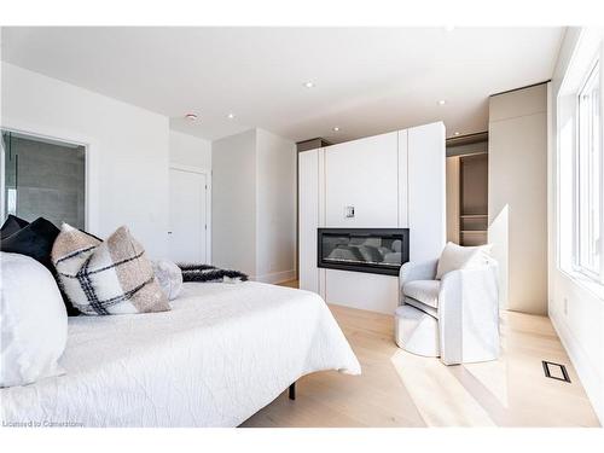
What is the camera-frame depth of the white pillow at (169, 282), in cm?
152.8
